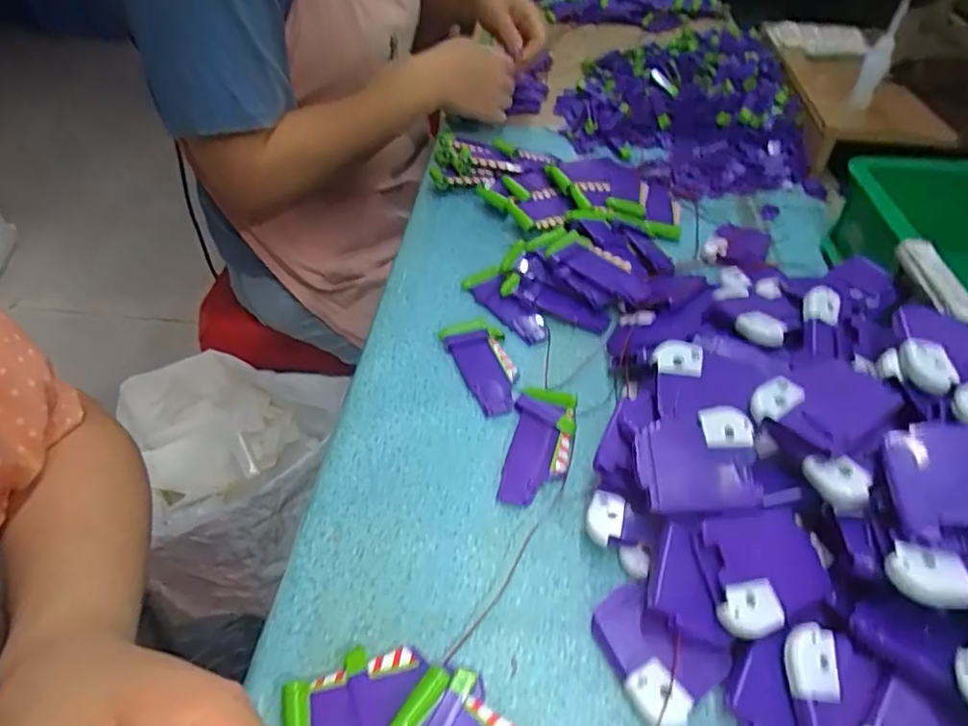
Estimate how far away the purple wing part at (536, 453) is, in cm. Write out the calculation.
Edges: (550, 389), (527, 506)
Actual span ≈ 7.6 cm
Apparent span = √((550 − 527)² + (506 − 389)²) = 119 px
Focal length ≈ 610 px
Depth = focal length × actual span / apparent span = 610 × 7.6 / 119 = 39.0 cm
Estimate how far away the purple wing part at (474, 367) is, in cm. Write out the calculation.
Edges: (458, 323), (509, 412)
Actual span ≈ 7.4 cm
Apparent span = √((509 − 458)² + (412 − 323)²) = 103 px
Depth = focal length × actual span / apparent span = 610 × 7.4 / 103 = 43.8 cm
